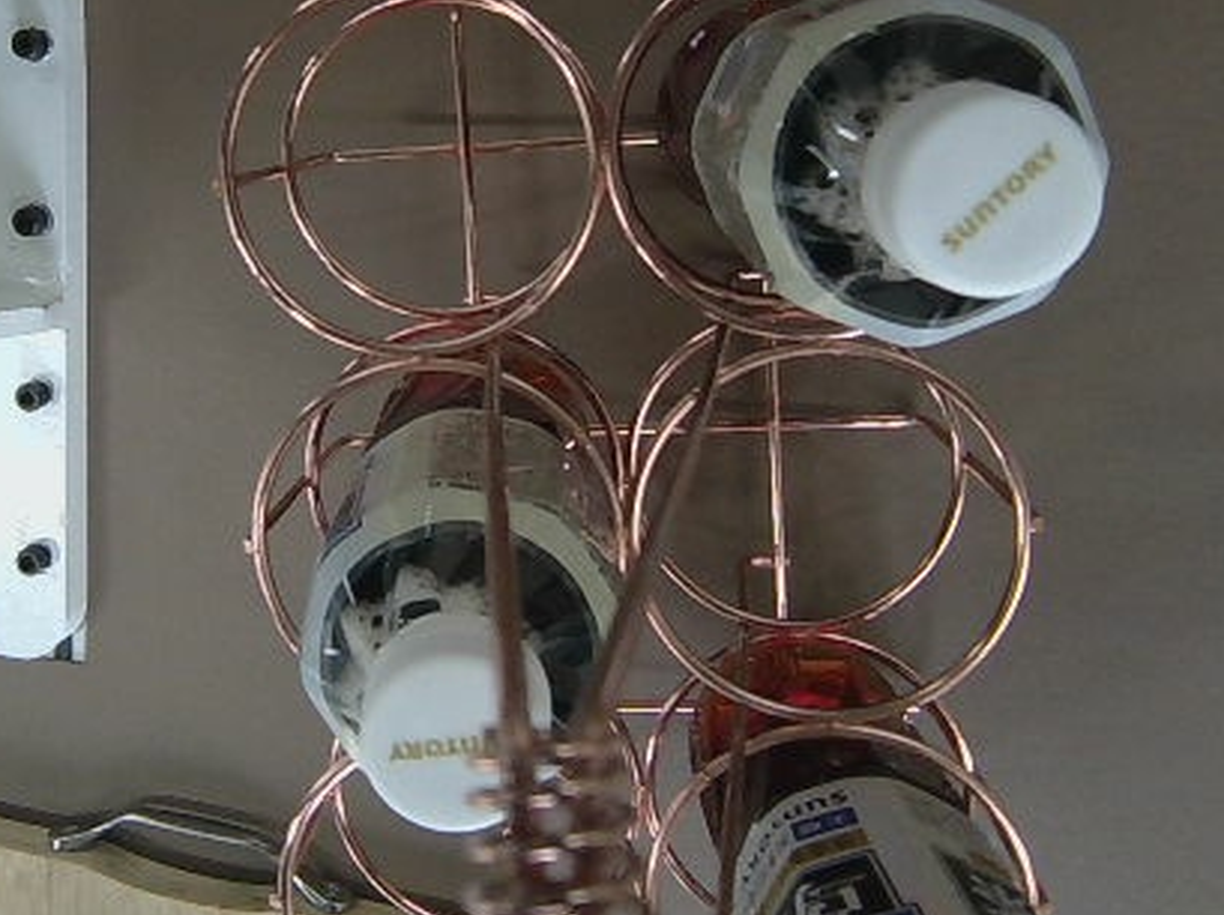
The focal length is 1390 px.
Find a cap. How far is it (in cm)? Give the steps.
Position in the image: (980, 168)
Edges: (869, 153), (1094, 227)
Size in the image = √((1094 − 869)² + (227 − 153)²) = 237 px
Real size ≈ 3.6 cm
Depth = focal length × real size / size in the image = 1390 × 3.6 / 237 = 21.1 cm
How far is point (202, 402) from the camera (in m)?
0.483
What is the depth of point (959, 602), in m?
0.420
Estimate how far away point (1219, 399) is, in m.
0.392
